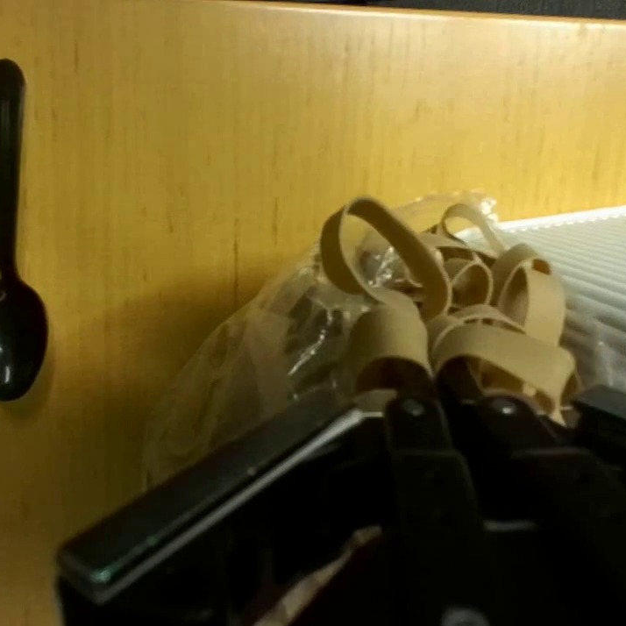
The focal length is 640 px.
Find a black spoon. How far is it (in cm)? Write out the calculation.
Location: (9, 342)
Opposite edges: (9, 60), (9, 401)
Apparent size = 401 - 60 = 341 px
Physical size ≈ 15.5 cm
Distance from the camera = focal length · physical size / apparent size = 640 · 15.5 / 341 = 29.1 cm
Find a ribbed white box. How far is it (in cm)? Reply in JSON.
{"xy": [578, 255], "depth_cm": 26.5}
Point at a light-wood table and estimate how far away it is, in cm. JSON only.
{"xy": [104, 115], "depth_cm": 29.9}
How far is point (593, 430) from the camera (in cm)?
12.5
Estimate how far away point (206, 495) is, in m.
0.10
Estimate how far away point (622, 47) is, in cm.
32.8
